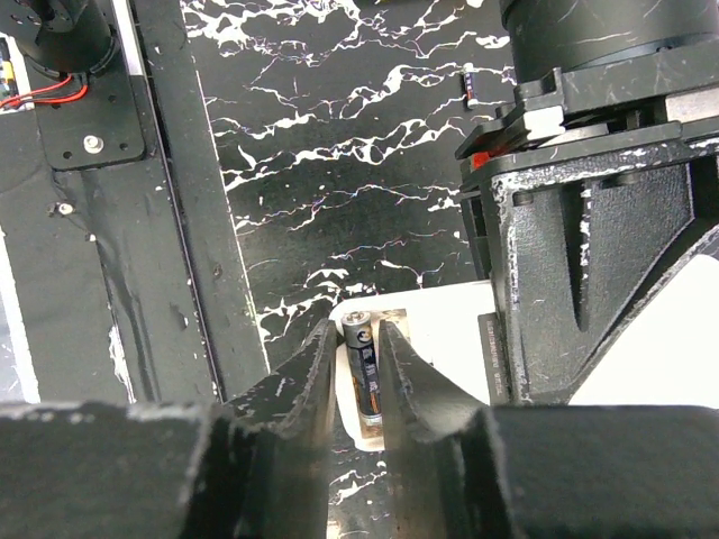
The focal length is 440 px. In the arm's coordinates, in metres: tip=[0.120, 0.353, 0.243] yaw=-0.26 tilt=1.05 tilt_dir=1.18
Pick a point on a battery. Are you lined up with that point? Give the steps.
Battery: pixel (355, 322)
Going straight down, the gripper lands at: (358, 331)
Gap right in the picture ≈ -0.003 m
Gap up in the picture ≈ 0.002 m
Picture right, in the arm's axes = (cos(yaw), sin(yaw)) = (cos(-0.26), sin(-0.26)) = (0.966, -0.257)
Picture up, in the arm's axes = (-sin(yaw), cos(yaw)) = (0.257, 0.966)
Move = gap right * picture right + gap up * picture up = -0.003 * (0.966, -0.257) + 0.002 * (0.257, 0.966) = (-0.002, 0.003) m
Goal = tip + move = (0.120, 0.353) + (-0.002, 0.003) = (0.118, 0.356) m
Distance to move = sqrt((-0.002)^2 + 0.003^2) = 0.004 m
Lined up (within 0.02 m)? 0.004 < 0.02, so yes
